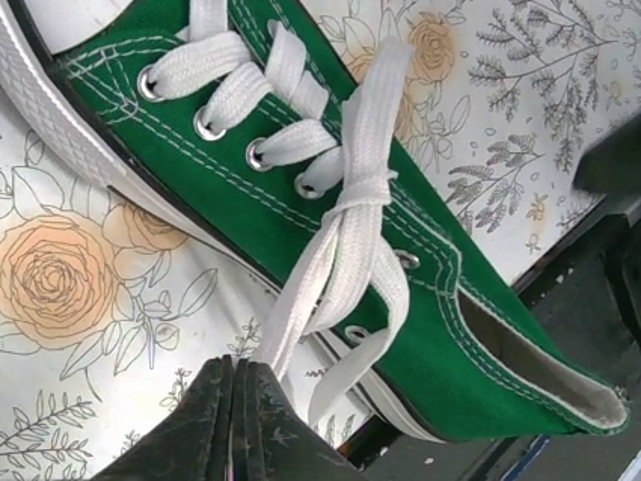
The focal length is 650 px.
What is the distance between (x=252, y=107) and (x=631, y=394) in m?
0.29

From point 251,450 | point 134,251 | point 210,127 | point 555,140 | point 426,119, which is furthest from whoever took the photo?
point 555,140

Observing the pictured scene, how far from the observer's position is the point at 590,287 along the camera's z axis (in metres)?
0.35

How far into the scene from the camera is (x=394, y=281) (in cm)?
18.6

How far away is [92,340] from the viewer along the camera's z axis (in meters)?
0.20

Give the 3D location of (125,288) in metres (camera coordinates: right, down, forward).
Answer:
(-0.063, 0.016, 0.204)

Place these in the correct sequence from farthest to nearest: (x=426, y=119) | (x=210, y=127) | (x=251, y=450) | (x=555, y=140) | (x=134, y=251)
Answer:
1. (x=555, y=140)
2. (x=426, y=119)
3. (x=134, y=251)
4. (x=210, y=127)
5. (x=251, y=450)

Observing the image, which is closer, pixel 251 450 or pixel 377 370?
pixel 251 450

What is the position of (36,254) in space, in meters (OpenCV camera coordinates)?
(-0.086, 0.004, 0.188)

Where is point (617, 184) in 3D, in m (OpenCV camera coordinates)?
(0.080, -0.015, 0.186)

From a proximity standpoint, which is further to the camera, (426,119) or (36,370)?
(426,119)

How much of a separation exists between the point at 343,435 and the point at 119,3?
173 millimetres

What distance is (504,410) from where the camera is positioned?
0.738 ft

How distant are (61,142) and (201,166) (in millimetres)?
41

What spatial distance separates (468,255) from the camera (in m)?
0.22

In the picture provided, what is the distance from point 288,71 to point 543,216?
0.19 meters

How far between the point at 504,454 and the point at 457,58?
0.18 meters

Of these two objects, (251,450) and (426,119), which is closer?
(251,450)

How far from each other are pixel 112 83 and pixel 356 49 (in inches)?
4.99

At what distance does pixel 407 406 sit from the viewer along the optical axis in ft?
0.77

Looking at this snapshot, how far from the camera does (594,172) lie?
0.600 ft

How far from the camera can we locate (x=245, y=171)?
0.18 metres

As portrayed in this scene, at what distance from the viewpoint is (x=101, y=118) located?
17.1 centimetres
